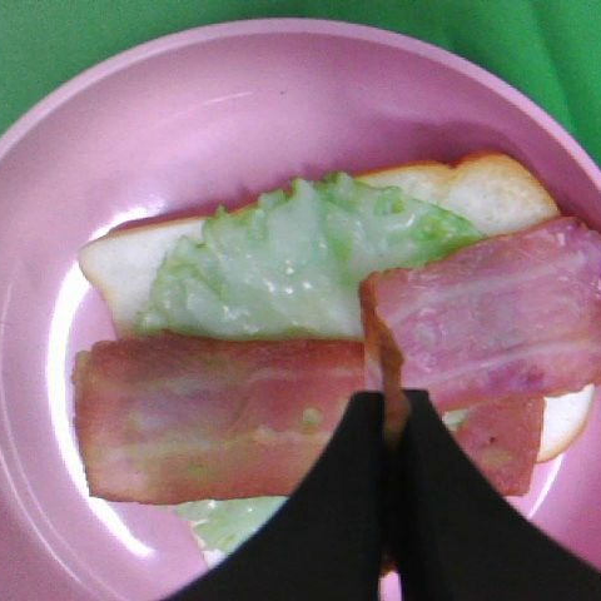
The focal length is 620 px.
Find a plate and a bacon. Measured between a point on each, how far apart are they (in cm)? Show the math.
Plate: at (203, 118), depth ≈ 17.8 cm
Bacon: at (185, 418), depth ≈ 16.3 cm
Offset in the image plane ≈ 8.3 cm
Depth offset = 17.8 - 16.3 = 1.5 cm
Distance = √(offset in the image plane² + depth offset²) = √(8.3² + 1.5²) = 8.4 cm
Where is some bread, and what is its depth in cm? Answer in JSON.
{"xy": [486, 188], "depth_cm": 17.6}
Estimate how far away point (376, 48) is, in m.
0.164
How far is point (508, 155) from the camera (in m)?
0.182
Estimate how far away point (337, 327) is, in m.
0.169
